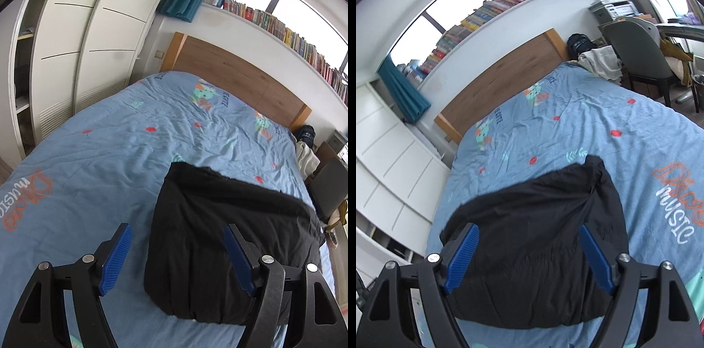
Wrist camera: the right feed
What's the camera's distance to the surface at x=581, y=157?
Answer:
About 54.5 centimetres from the camera.
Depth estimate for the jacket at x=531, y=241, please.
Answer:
The jacket at x=531, y=241 sits about 26.6 centimetres away.
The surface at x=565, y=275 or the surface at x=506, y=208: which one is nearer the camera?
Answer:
The nearer one is the surface at x=565, y=275.
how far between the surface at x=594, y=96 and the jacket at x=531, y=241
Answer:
Roughly 84.6 centimetres.
